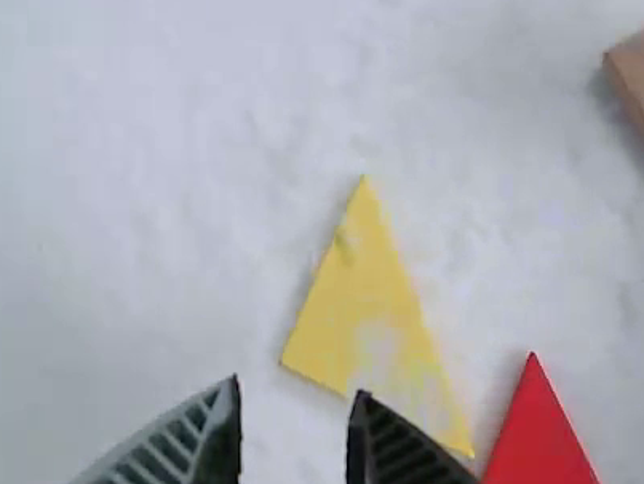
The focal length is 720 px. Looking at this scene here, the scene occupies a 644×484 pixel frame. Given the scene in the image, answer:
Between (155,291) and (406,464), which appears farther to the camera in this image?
(155,291)

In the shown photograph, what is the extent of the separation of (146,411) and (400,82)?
0.447ft

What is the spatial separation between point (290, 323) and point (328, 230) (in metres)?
0.032

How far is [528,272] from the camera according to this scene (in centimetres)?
21.8

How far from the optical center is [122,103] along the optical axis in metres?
0.251

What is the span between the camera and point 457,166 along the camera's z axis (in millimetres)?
226

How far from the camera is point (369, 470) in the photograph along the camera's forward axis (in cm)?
11.3

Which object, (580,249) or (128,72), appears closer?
(580,249)

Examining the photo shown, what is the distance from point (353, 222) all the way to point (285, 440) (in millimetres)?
72

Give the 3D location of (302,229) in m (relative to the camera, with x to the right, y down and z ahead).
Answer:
(-0.006, -0.004, 0.234)

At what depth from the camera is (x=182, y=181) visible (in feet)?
0.803

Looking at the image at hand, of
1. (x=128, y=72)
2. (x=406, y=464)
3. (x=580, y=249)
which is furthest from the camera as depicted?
(x=128, y=72)

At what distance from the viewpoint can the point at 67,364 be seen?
9.75 inches

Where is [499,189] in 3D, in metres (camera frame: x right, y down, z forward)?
(0.052, -0.016, 0.222)

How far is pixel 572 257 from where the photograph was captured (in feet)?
0.706

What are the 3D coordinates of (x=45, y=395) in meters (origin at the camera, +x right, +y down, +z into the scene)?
(-0.097, 0.054, 0.248)

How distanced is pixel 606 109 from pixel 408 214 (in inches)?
2.47

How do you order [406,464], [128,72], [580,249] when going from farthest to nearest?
[128,72]
[580,249]
[406,464]

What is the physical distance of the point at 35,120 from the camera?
0.256 meters

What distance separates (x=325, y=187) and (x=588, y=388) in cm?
9.8

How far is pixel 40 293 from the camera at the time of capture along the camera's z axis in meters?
0.252

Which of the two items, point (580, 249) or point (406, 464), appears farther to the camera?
point (580, 249)
